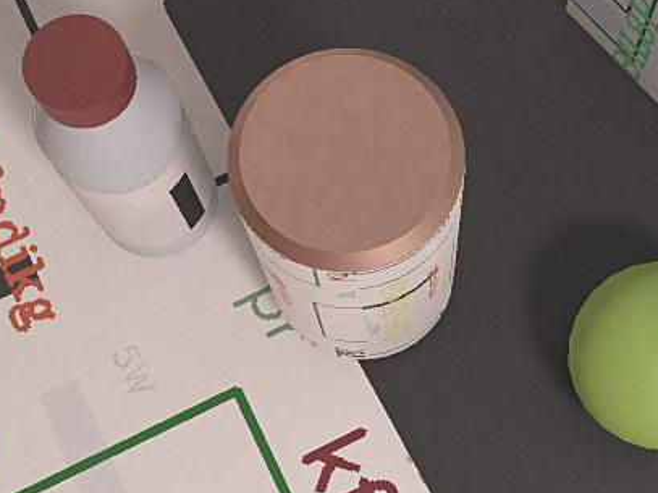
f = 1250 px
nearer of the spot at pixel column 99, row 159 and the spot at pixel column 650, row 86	The spot at pixel column 99, row 159.
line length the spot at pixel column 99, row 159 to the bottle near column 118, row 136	0.4 inches.
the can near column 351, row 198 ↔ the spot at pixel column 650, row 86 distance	7.0 inches.
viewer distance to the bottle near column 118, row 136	14.9 inches.
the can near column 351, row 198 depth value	13.4 inches.
